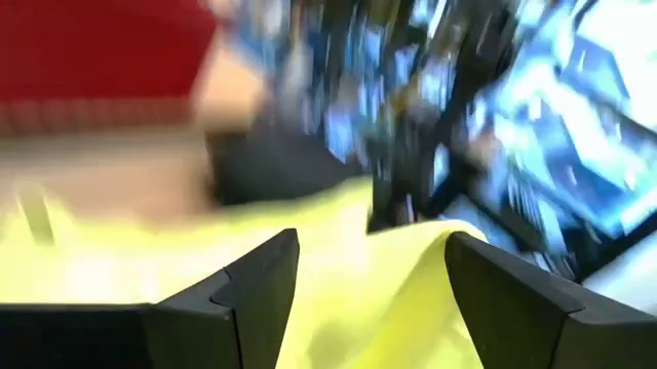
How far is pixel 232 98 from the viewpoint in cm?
83.4

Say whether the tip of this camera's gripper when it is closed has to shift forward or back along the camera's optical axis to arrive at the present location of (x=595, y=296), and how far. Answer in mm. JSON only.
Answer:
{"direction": "back", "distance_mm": 47}

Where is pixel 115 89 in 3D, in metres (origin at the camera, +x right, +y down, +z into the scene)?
(-0.323, -0.148, 0.493)

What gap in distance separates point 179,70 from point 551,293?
2.047ft

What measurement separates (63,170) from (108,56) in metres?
0.165

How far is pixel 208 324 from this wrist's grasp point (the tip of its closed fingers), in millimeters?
60

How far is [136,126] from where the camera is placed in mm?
545

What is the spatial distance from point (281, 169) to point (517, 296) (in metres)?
0.427

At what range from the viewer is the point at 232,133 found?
20.62 inches

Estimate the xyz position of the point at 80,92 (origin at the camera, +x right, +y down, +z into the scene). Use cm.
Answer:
(-34.4, -13.1, 45.1)

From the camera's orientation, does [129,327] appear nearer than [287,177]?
Yes

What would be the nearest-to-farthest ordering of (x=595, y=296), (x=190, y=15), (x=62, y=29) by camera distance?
(x=595, y=296)
(x=62, y=29)
(x=190, y=15)

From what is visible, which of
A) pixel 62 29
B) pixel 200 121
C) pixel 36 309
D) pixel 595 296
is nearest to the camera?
pixel 36 309

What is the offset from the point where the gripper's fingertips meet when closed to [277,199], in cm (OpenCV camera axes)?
(-8.5, -0.3, 35.4)

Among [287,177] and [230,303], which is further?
[287,177]

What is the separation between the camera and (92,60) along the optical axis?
43.2 cm

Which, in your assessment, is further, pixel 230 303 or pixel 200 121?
pixel 200 121

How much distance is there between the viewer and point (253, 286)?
7.9 centimetres

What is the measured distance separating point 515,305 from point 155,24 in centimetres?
55.0

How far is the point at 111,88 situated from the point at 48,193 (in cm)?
19.6

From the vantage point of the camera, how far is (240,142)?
49.5 centimetres

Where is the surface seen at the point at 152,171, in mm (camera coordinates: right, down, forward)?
(-262, -24, 484)

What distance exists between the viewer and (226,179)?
0.471m

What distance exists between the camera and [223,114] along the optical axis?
749 millimetres

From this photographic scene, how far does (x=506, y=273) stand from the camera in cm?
7.3

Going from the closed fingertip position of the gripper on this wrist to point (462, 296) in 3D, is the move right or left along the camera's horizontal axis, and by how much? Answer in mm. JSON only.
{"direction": "right", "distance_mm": 27}
